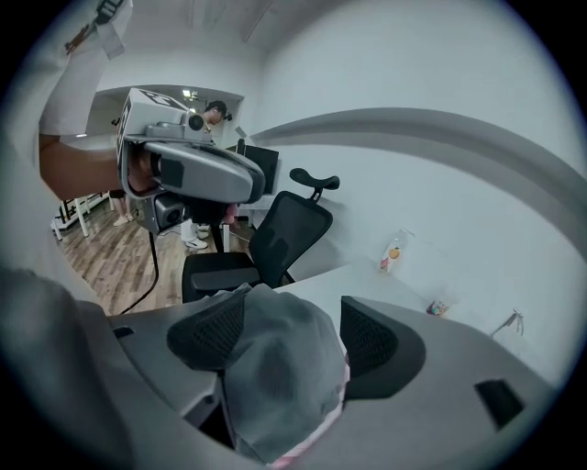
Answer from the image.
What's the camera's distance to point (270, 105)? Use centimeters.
Roughly 124.2 cm
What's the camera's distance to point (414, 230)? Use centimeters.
Roughly 50.2 cm
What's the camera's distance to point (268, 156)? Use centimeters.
Roughly 128.6 cm
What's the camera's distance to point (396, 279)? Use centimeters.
Roughly 56.7 cm
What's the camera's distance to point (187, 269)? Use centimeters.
Roughly 74.6 cm
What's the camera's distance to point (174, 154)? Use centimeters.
Roughly 7.5 cm
